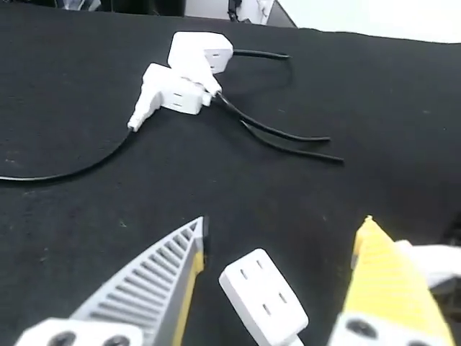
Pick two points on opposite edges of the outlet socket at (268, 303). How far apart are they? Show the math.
Actual span ≈ 3.3 cm
Opposite edges: (241, 320), (291, 289)
Span in the image = √((291 − 241)² + (320 − 289)²) = 59 px
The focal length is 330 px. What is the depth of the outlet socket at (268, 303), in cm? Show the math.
Depth = focal length × actual span / span in the image = 330 × 3.3 / 59 = 18.5 cm
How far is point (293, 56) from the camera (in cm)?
38.2
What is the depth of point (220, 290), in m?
0.201
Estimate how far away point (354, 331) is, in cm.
7.4
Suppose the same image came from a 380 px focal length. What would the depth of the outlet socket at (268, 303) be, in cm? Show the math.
Depth = focal length × actual span / span in the image = 380 × 3.3 / 59 = 21.3 cm
